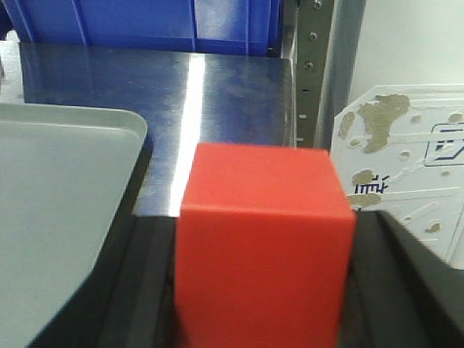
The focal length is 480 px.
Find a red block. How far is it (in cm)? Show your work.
Location: (267, 221)
Edge pixels: (177, 245), (349, 255)
Apparent span = √((349 − 177)² + (255 − 245)²) = 172 px
True span ≈ 3.2 cm
Depth = focal length × true span / apparent span = 480 × 3.2 / 172 = 8.9 cm
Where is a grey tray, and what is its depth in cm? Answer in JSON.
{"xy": [37, 174], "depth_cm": 40.6}
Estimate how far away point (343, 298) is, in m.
0.095
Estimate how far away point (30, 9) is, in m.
0.570
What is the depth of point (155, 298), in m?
0.082
